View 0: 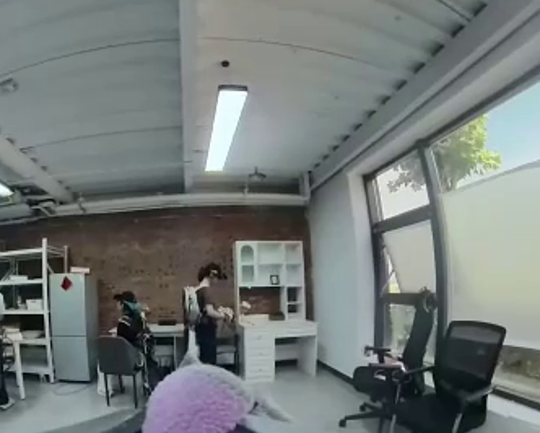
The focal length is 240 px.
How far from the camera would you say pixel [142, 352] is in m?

1.88

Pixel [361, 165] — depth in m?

3.18

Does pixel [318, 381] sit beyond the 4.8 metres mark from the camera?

no

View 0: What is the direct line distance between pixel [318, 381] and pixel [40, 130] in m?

4.38

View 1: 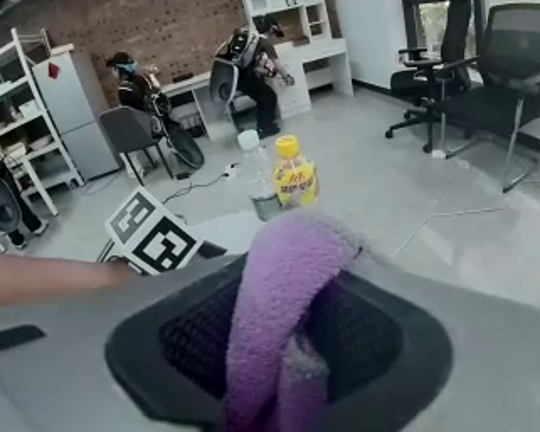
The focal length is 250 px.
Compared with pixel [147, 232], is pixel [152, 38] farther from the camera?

yes

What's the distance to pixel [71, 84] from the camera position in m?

2.17

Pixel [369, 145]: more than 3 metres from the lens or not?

no

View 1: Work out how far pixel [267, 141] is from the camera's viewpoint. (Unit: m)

2.53

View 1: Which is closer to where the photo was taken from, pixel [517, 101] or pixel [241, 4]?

pixel [517, 101]

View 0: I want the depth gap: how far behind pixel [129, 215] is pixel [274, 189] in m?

0.85

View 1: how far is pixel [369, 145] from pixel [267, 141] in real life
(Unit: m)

1.06

